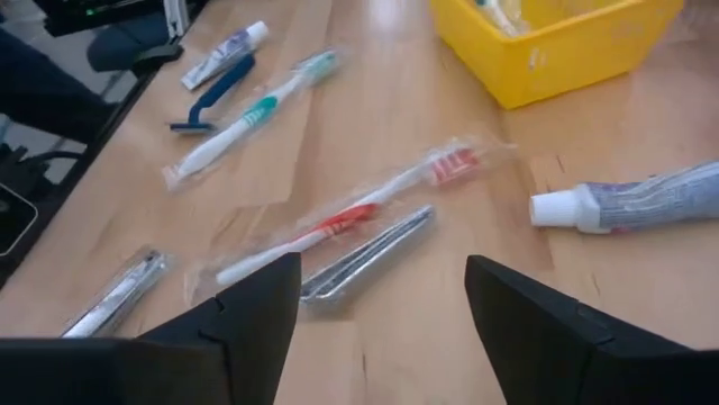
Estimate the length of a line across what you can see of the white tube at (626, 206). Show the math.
Physical size ≈ 2.1 cm
Edge pixels: (623, 182), (630, 228)
Apparent size = sqrt((630 - 623)^2 + (228 - 182)^2) = 47 px
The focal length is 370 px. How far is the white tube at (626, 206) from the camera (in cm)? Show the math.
Distance = focal length * physical size / apparent size = 370 * 2.1 / 47 = 16.5 cm
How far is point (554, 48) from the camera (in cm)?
20.0
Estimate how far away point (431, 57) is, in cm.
29.9
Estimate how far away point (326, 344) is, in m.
0.17
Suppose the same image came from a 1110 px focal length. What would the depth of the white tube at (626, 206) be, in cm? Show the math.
Distance = focal length * physical size / apparent size = 1110 * 2.1 / 47 = 49.6 cm
